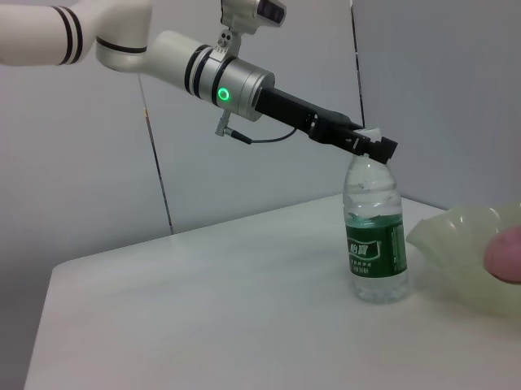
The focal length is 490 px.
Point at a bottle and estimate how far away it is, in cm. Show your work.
Position in the image: (373, 218)
Opposite edges: (368, 158), (380, 302)
Span in the image = √((380 − 368)² + (302 − 158)²) = 144 px
True span ≈ 14.9 cm
Depth = focal length × true span / span in the image = 490 × 14.9 / 144 = 50.7 cm
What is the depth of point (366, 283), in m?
0.503
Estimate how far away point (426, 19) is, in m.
0.717
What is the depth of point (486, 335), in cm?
42.5
